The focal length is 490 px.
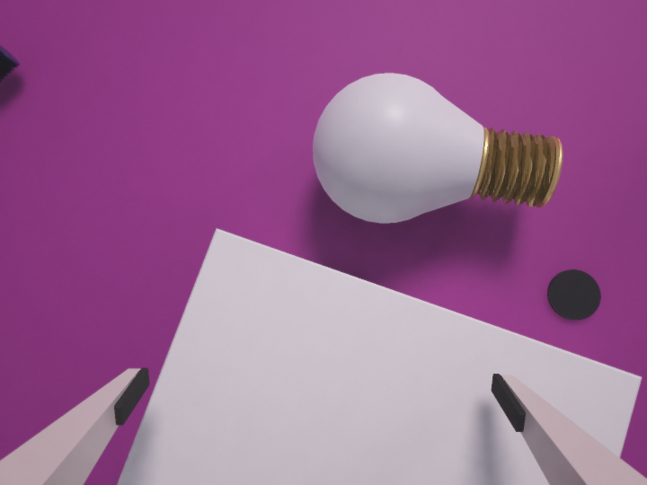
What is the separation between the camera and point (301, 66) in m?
0.214

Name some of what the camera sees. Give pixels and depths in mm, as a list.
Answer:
- coin (573,295): 189 mm
- box (349,385): 165 mm
- bulb (422,153): 153 mm

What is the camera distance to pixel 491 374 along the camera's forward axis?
6.37 inches

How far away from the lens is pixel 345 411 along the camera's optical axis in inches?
6.45

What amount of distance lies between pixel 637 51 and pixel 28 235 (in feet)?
0.886

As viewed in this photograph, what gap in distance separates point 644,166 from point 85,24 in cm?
25.1

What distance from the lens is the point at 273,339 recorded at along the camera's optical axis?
16.9 centimetres

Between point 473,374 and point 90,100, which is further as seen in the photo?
point 90,100

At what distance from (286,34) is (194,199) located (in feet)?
0.275

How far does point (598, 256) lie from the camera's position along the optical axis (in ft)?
0.630

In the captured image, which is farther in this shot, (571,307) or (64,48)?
(64,48)

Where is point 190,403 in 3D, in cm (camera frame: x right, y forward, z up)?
(-4.6, 16.8, -5.6)

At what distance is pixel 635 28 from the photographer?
0.670ft

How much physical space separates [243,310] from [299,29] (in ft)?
0.420

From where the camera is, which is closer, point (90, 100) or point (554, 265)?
point (554, 265)

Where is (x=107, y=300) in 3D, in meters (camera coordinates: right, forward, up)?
(-0.091, 0.206, -0.024)

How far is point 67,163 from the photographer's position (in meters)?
0.216

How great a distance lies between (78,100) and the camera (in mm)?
221
